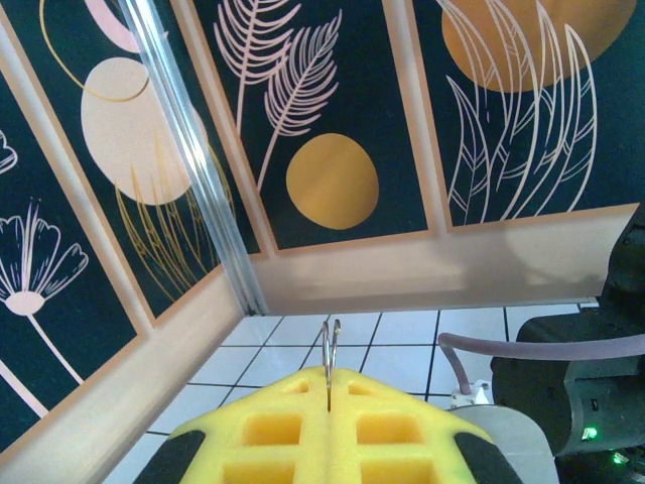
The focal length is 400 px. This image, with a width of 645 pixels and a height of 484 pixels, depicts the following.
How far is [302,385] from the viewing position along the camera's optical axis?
3.22 inches

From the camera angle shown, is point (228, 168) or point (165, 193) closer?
point (165, 193)

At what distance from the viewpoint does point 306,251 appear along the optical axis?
0.814 m

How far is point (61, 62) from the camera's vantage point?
570 millimetres

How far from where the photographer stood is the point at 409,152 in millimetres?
666

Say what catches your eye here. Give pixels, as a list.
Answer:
- keyring [330,347]

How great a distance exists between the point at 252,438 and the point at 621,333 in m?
0.225

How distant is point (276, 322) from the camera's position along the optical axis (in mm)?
780

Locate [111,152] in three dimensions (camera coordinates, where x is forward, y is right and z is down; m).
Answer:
(0.629, -0.332, -0.145)

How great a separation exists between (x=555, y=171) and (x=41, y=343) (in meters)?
0.760

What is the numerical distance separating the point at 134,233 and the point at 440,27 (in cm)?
57.1

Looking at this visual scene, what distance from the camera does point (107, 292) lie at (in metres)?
0.595

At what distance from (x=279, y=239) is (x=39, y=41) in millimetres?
491

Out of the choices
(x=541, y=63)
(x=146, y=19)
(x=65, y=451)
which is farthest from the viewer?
(x=146, y=19)

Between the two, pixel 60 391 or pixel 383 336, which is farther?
pixel 383 336

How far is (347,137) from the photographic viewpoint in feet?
2.260

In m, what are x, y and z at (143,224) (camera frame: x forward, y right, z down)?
(0.673, -0.300, -0.034)

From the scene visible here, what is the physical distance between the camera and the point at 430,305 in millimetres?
767
